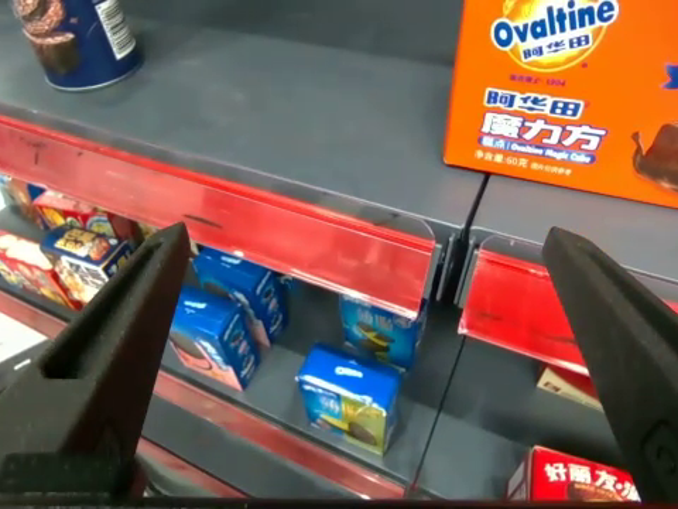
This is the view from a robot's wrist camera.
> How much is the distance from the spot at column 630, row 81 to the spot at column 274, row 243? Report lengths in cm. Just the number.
17.4
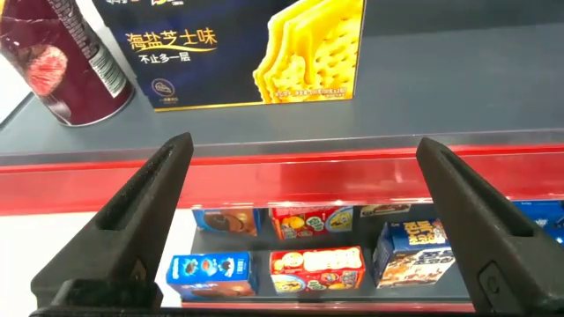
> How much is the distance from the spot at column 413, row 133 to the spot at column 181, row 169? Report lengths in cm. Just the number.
15.9
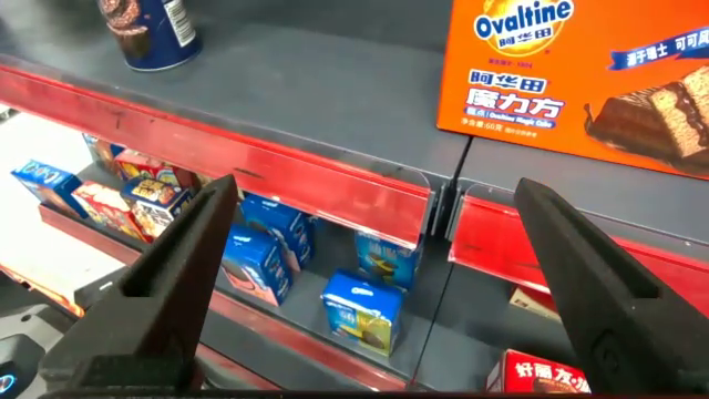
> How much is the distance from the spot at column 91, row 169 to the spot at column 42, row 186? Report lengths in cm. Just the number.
16.1
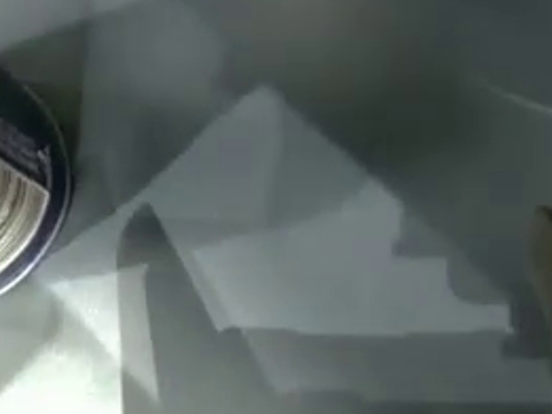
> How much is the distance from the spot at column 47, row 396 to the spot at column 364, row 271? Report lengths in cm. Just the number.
9.4
